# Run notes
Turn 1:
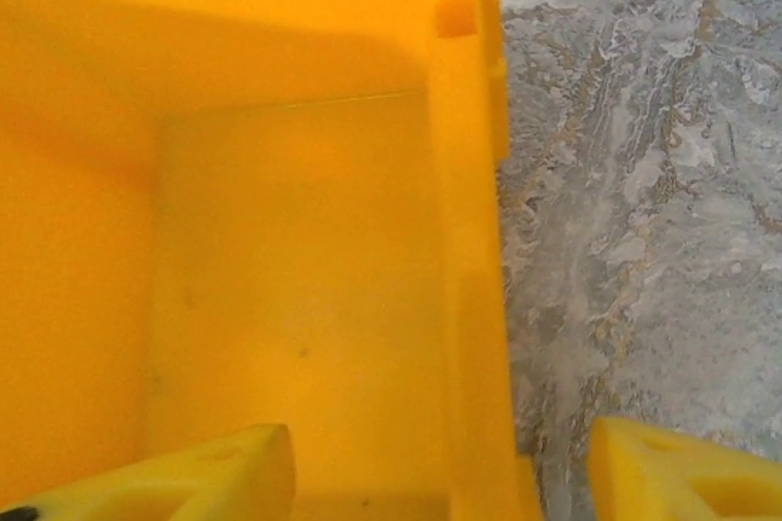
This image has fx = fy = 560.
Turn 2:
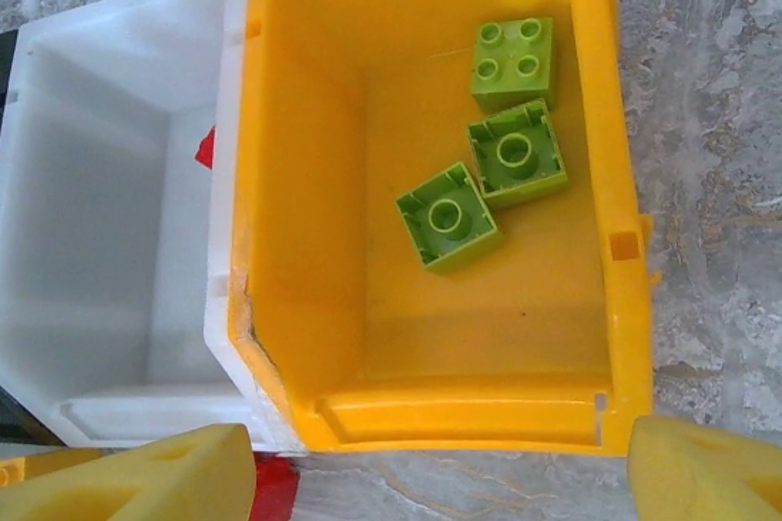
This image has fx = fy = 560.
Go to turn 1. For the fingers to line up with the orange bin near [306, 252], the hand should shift 4 centimeters to the left.
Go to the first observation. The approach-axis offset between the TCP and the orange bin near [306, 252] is 8 centimeters.
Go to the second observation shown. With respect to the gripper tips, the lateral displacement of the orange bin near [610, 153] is 4 centimeters to the right.
